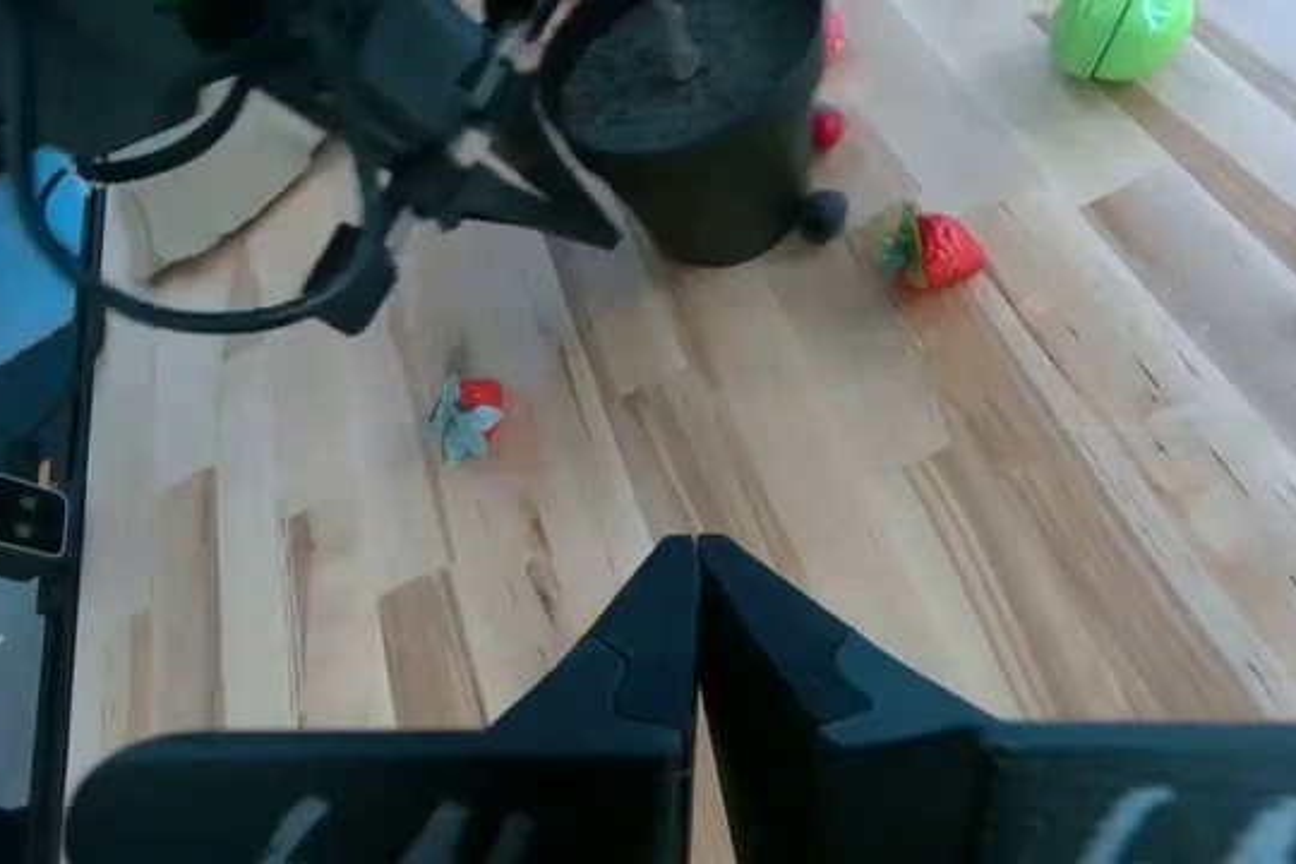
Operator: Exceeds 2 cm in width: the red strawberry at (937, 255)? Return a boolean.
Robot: true
